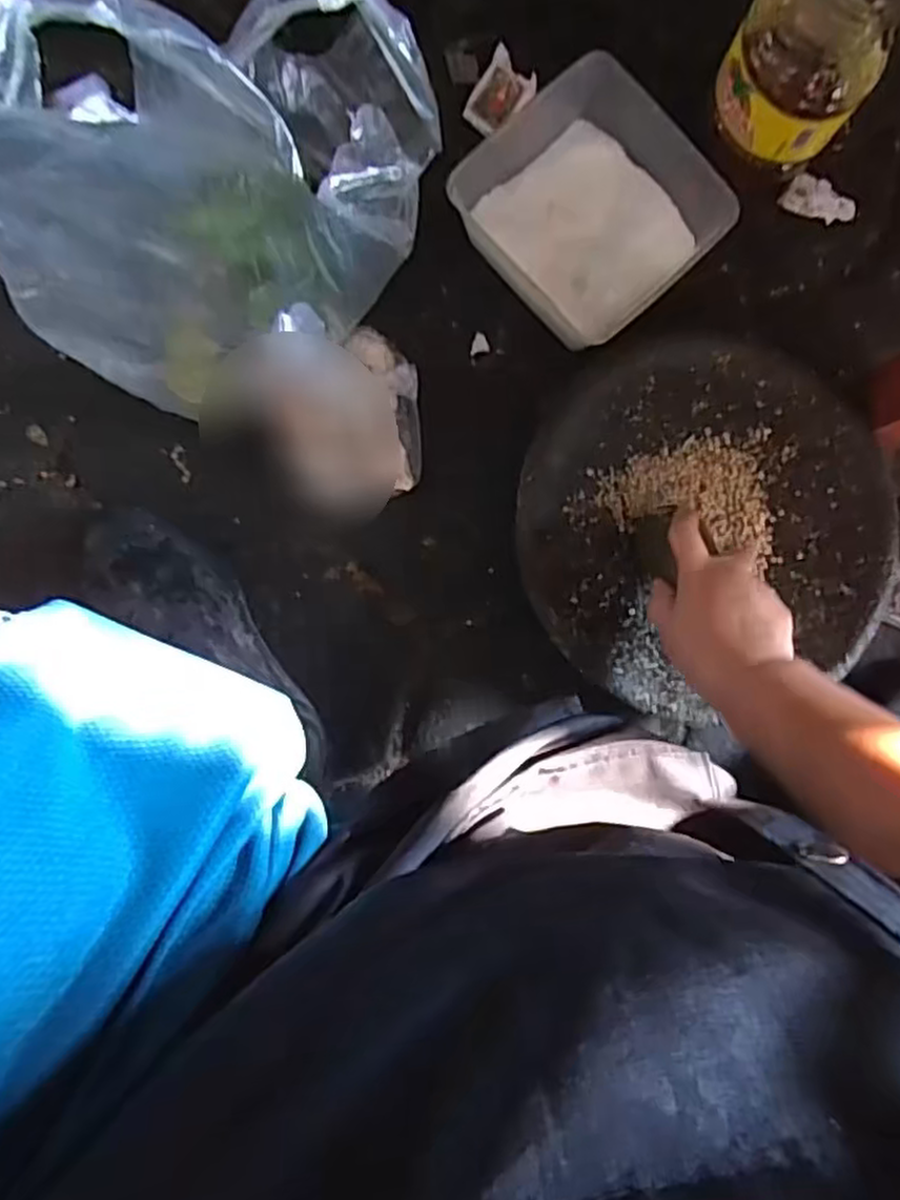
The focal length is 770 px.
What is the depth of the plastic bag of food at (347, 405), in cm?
59.3
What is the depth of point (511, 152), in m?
0.571
